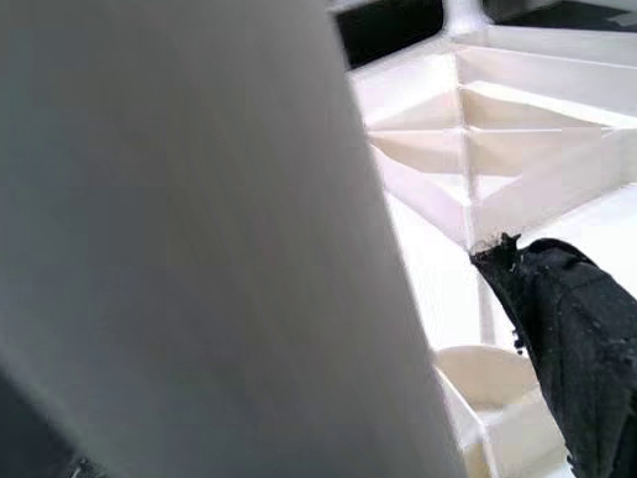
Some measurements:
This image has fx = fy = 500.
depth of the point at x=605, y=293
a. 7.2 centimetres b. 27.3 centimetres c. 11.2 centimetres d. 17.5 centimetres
a
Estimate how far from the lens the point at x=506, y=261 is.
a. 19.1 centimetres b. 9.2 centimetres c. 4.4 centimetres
b
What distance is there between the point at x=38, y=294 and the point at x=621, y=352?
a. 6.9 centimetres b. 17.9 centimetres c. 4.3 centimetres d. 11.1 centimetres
a
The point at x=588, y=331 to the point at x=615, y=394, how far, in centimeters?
0.9 centimetres.
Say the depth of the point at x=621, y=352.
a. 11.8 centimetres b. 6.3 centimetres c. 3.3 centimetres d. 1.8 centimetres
b
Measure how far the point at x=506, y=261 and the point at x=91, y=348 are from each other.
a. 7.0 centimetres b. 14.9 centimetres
a
